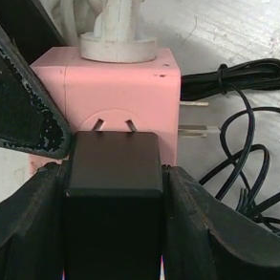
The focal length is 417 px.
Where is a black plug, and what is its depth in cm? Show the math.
Location: (115, 207)
Opposite edges: (66, 240), (161, 240)
Size in pixels = 161 - 66 = 95 px
Actual size: about 2.7 cm
Depth = focal length * actual size / size in pixels = 417 * 2.7 / 95 = 11.9 cm
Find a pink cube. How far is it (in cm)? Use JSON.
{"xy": [101, 87], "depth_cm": 15.4}
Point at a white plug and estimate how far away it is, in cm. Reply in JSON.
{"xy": [118, 35], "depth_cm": 16.2}
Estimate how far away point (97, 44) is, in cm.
16.4
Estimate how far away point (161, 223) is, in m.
0.118
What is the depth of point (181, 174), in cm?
12.6
